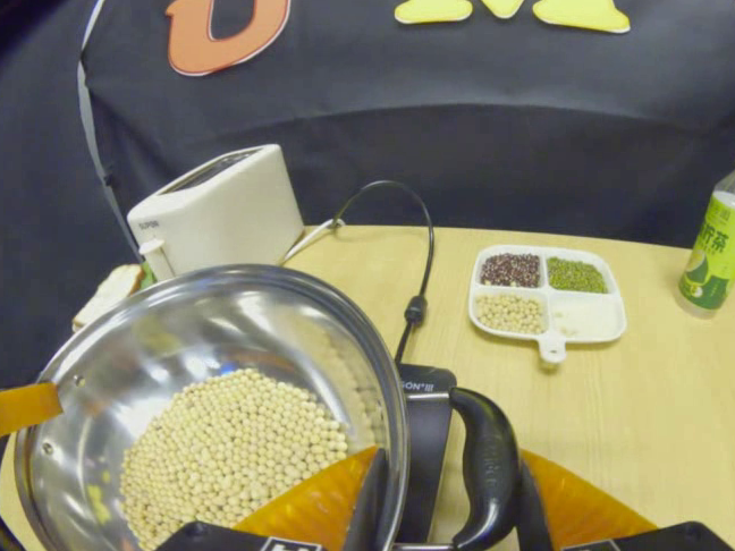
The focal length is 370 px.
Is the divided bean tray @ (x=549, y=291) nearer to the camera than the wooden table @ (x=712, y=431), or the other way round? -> The wooden table.
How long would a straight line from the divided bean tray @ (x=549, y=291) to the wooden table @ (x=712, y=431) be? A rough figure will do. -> 23 centimetres.
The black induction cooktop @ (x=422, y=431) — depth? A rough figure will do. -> 20 centimetres.
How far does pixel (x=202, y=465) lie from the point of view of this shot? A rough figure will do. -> 19 centimetres.
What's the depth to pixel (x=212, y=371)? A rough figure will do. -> 26 centimetres.
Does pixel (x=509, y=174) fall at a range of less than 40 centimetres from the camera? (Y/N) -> N.
